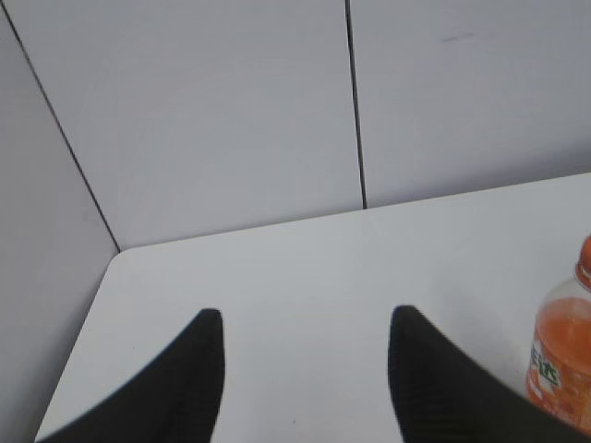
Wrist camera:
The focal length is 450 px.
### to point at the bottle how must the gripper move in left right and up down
Right by 6.2 inches; down by 4.7 inches

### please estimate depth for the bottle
Roughly 11.0 inches

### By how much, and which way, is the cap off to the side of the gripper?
Right by 6.3 inches

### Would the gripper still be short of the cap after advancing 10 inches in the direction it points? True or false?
False

